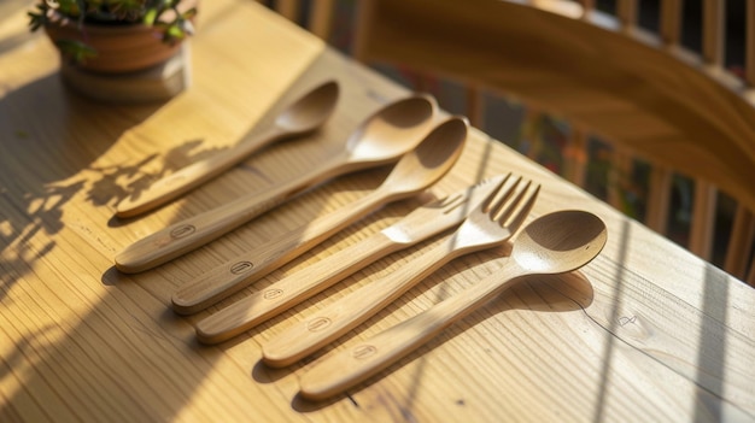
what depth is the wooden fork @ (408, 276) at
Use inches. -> The wooden fork @ (408, 276) sits 24 inches from the camera.
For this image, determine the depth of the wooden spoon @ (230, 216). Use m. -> The range from the camera to the wooden spoon @ (230, 216) is 0.65 meters.
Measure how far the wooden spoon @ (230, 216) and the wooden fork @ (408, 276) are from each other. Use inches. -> The Euclidean distance from the wooden spoon @ (230, 216) to the wooden fork @ (408, 276) measures 4 inches.
